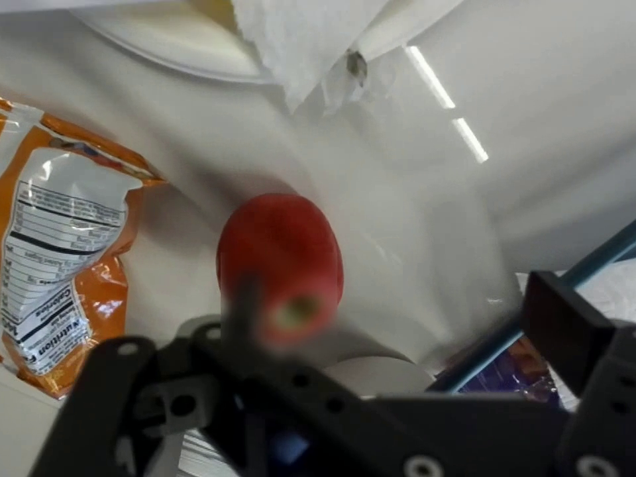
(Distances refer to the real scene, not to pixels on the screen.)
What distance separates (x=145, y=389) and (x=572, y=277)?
18.6 cm

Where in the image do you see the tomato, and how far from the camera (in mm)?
(278, 246), 237 mm

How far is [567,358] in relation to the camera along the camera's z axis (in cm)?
13.7

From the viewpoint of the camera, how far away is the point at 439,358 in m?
0.39

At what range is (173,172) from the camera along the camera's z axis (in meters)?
0.27

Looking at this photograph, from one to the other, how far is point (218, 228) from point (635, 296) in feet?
0.74

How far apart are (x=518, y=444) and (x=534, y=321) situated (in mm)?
79

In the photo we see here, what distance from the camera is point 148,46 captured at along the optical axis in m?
0.20

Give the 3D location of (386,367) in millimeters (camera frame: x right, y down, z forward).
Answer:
(53, 101, 383)

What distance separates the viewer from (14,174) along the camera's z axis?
21.7 centimetres

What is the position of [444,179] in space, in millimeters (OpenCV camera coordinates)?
(70, -33, 275)

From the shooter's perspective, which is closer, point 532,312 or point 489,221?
point 532,312

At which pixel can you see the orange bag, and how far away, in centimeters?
(52, 226), 21.6 centimeters

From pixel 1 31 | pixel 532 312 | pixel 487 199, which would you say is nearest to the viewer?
pixel 532 312

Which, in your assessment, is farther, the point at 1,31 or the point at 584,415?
the point at 1,31

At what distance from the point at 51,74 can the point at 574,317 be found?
240mm

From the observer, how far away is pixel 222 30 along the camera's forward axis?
20.2 centimetres

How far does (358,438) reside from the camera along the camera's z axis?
7.4 cm

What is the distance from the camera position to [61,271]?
0.727 feet
